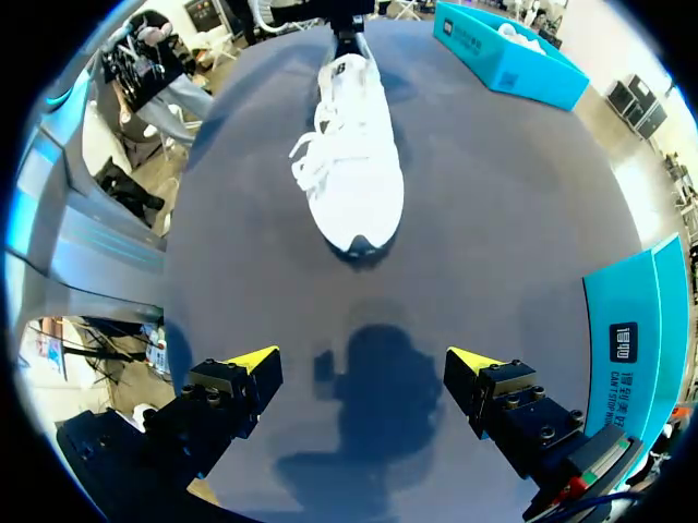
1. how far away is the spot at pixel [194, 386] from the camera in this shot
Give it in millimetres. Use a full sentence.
The distance from the camera to the spot at pixel [194, 386] is 61 millimetres.
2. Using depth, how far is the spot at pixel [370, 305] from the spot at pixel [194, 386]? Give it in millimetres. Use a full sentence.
A string stretched from the spot at pixel [370, 305] to the spot at pixel [194, 386] would measure 194 millimetres.
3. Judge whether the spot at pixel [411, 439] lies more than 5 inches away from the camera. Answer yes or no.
Yes.
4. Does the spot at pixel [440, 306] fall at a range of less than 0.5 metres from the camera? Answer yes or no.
Yes.
